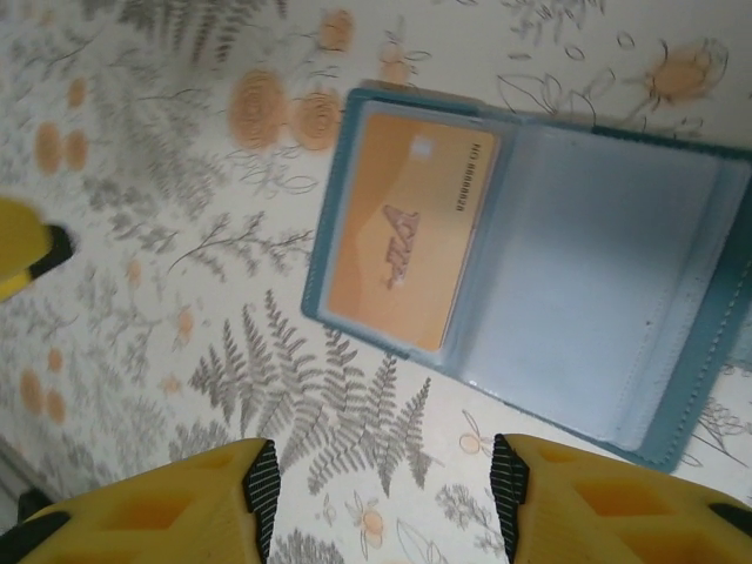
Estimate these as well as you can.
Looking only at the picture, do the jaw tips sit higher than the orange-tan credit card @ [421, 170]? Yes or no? no
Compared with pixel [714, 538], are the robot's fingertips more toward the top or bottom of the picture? top
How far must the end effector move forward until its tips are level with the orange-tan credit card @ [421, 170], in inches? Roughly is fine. 4 inches
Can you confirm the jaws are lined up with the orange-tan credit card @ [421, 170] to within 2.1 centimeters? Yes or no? no
